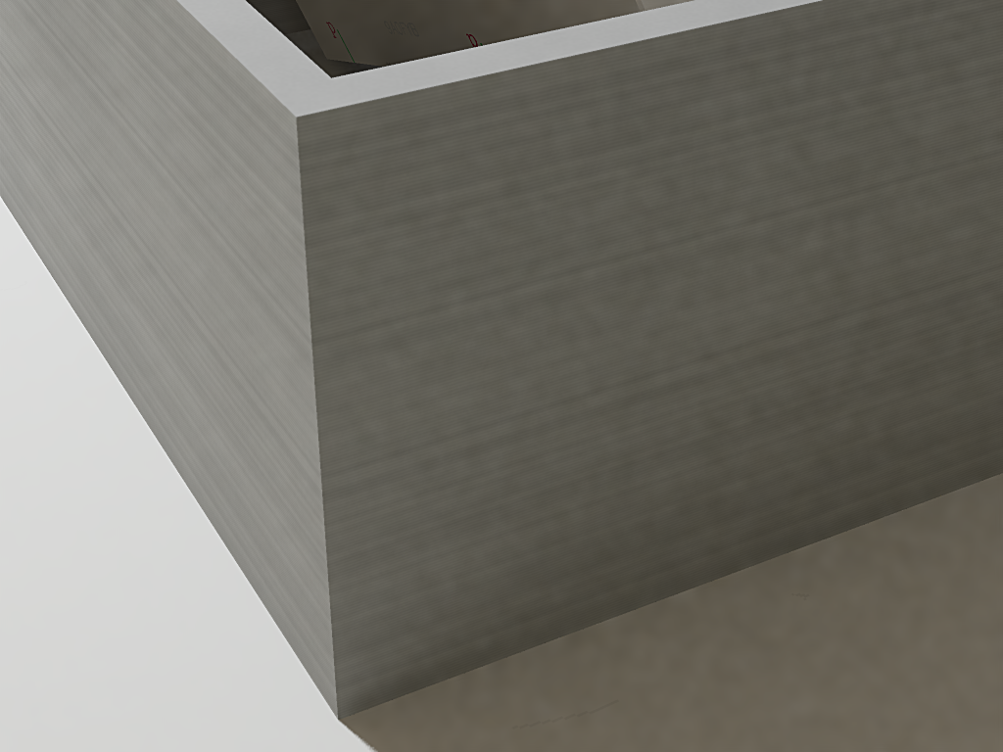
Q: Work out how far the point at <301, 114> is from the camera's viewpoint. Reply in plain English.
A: It's 25.4cm away.
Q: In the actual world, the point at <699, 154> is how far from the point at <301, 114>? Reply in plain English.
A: roughly 7.4cm
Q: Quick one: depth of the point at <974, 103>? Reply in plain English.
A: I'd say 32.0cm.
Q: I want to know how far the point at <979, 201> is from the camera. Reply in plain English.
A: The camera is 33.5cm from the point at <979, 201>.
